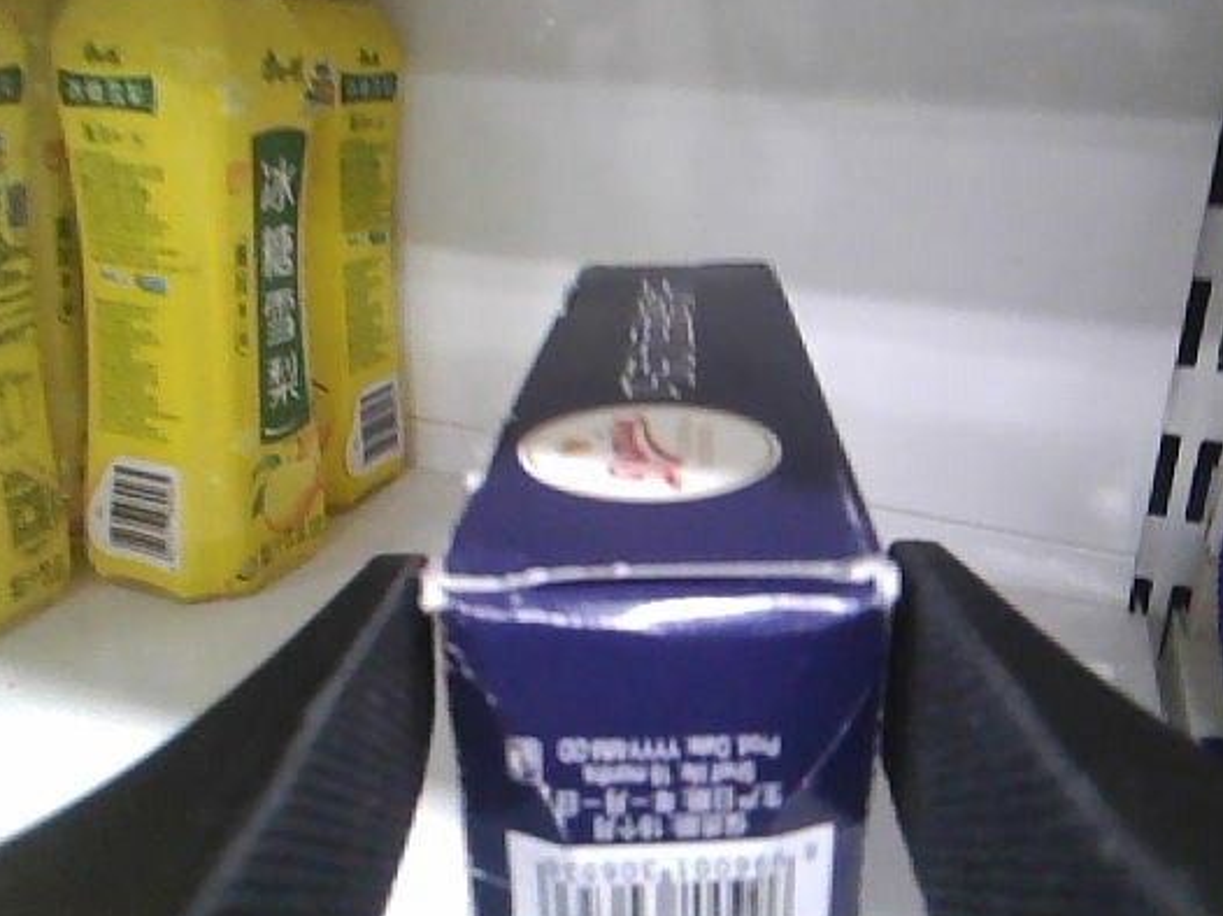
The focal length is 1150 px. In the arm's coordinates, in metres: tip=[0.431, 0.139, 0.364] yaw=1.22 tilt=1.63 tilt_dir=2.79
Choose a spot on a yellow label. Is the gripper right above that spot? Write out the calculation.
Yellow label: pixel (177, 66)
Where the gripper would land: (651, 629)
Error right in the picture ≈ -0.122 m
Error up in the picture ≈ 0.206 m
Picture right, in the arm's axes = (cos(yaw), sin(yaw)) = (cos(1.22), sin(1.22)) = (0.344, 0.939)
Picture up, in the arm's axes = (-sin(yaw), cos(yaw)) = (-0.939, 0.344)
Move = error right * picture right + error up * picture up = -0.122 * (0.344, 0.939) + 0.206 * (-0.939, 0.344) = (-0.235, -0.044) m
Target = tip + move = (0.431, 0.139) + (-0.235, -0.044) = (0.196, 0.095) m
Distance to move = sqrt((-0.235)^2 + (-0.044)^2) = 0.239 m
Lined up (within 0.02 m)? 0.239 >= 0.02, so no
